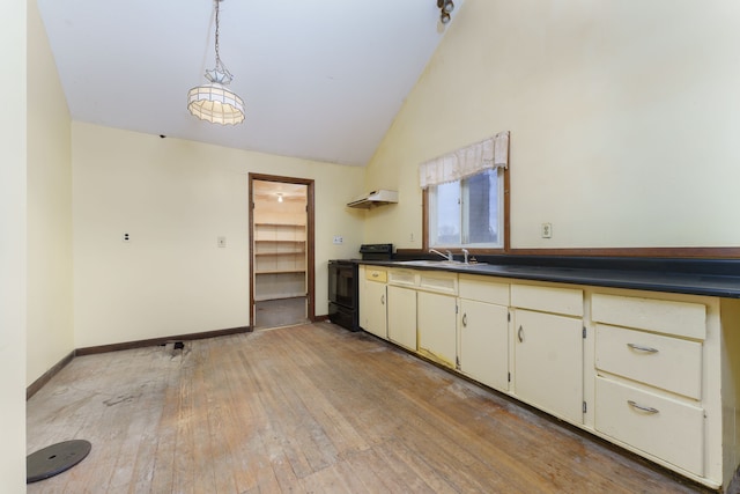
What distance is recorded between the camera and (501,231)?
8.65ft

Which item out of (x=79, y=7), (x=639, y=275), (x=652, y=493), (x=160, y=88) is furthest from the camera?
(x=160, y=88)

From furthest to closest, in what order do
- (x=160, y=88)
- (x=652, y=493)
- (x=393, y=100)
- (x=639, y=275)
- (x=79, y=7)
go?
(x=393, y=100) > (x=160, y=88) > (x=79, y=7) > (x=639, y=275) > (x=652, y=493)

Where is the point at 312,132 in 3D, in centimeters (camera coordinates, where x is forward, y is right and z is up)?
(370, -73, 146)

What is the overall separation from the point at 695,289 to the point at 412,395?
5.38 ft

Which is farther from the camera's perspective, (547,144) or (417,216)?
(417,216)

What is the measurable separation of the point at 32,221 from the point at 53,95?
1.13 m

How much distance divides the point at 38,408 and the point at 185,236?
184 cm

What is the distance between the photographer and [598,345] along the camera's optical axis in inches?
59.8

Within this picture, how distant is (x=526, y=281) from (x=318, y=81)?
2.82 metres

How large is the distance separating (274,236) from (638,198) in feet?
18.5

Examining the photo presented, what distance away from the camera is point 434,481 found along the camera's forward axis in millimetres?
1316

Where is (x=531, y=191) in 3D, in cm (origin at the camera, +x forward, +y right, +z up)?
(235, 131, 45)

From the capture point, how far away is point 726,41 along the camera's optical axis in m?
1.47

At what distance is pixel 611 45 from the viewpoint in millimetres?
1859

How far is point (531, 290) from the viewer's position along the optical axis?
5.97 feet

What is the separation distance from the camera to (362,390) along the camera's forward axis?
7.13 feet

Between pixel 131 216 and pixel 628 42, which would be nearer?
pixel 628 42

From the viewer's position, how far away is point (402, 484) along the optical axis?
1306mm

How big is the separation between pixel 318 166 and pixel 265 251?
2.60 m

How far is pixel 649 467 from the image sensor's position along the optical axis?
138 cm

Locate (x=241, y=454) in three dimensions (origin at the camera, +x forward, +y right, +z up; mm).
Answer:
(1510, -671, -1078)
